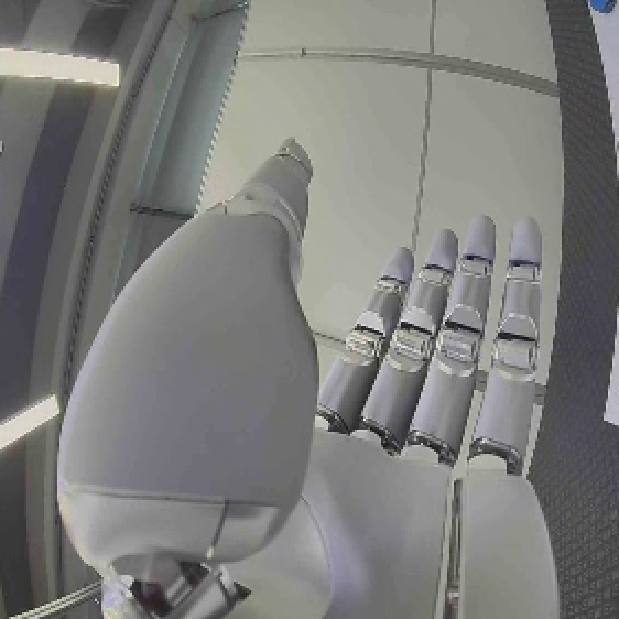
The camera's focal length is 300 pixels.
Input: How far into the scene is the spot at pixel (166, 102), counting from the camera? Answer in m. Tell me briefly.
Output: I'd say 1.79 m.
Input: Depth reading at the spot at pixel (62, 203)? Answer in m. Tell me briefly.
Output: Somewhere near 1.48 m.
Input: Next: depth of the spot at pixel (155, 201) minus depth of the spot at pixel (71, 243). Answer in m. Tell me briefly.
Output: It's 0.38 m deeper.
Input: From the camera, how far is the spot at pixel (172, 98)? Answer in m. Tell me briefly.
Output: The depth is 1.77 m.
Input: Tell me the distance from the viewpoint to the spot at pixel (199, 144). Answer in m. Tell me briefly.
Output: Looks like 1.66 m.
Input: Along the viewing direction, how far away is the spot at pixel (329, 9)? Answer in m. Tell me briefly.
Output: 1.03 m from the camera.
